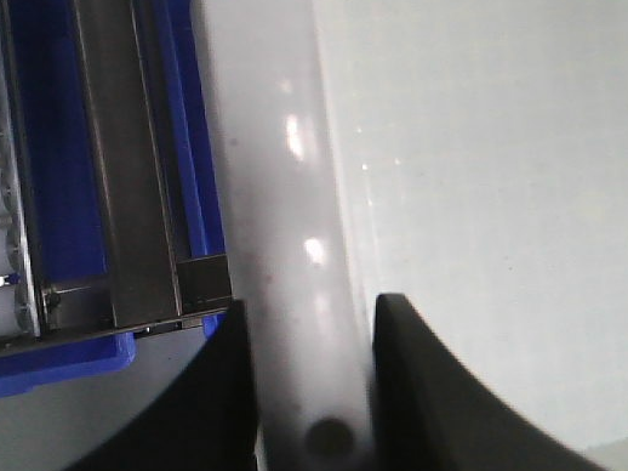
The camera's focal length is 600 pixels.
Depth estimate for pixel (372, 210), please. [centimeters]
Looks like 30.7cm.
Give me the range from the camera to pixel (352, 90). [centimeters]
It's 30.2cm away.
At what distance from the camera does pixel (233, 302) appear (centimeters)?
11.4cm or so.
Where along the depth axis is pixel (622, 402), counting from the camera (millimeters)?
The camera is 333mm from pixel (622, 402).
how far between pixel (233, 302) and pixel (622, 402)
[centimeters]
Straight line: 29.3cm.
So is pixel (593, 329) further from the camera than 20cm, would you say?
yep
